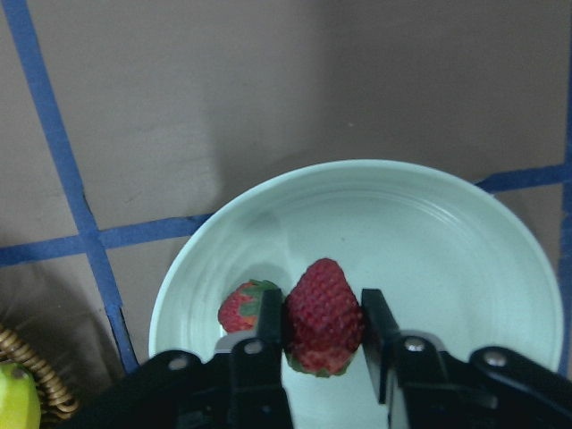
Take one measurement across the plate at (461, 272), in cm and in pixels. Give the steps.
Actual size ≈ 16.6 cm
Edge pixels: (176, 257), (550, 267)
Size in the image = √((550 − 176)² + (267 − 257)²) = 374 px
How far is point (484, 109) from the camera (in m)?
0.19
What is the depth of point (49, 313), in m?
0.21
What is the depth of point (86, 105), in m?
0.18
